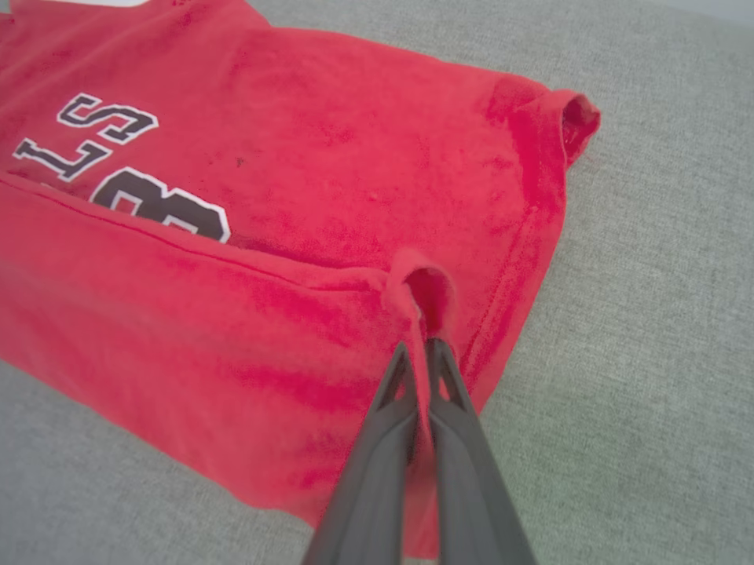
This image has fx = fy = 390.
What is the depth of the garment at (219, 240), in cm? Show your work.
True span ~ 21.2 cm
Endpoints: (160, 448), (280, 28)
Span in the image = sqrt((280 - 160)**2 + (448 - 28)**2) = 437 px
Depth = focal length * true span / span in the image = 390 * 21.2 / 437 = 18.9 cm
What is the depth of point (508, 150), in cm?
17.6
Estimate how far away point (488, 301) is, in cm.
16.0
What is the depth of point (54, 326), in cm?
17.1
